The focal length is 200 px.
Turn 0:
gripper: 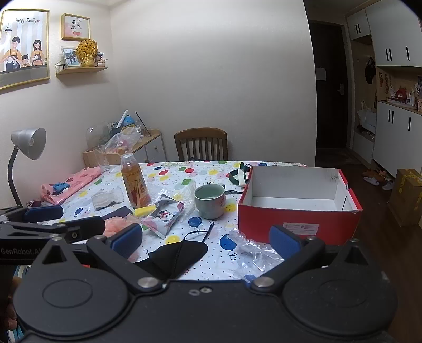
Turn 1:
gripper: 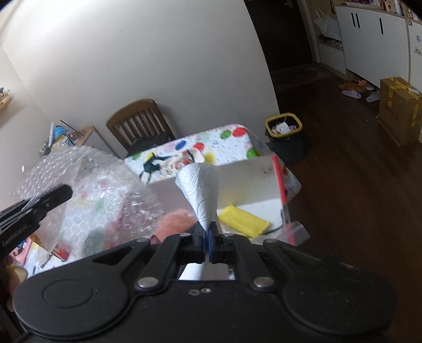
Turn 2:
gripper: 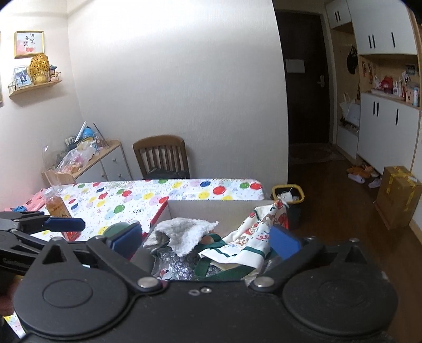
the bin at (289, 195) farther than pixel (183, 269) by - 1031 millimeters.
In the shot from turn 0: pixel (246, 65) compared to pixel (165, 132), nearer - Pixel (246, 65).
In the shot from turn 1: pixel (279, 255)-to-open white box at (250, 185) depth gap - 226 millimeters.
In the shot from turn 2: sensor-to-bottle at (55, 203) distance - 442 millimeters.
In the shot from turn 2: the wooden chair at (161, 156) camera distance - 1404 millimeters.
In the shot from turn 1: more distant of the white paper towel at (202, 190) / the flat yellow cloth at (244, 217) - The flat yellow cloth.
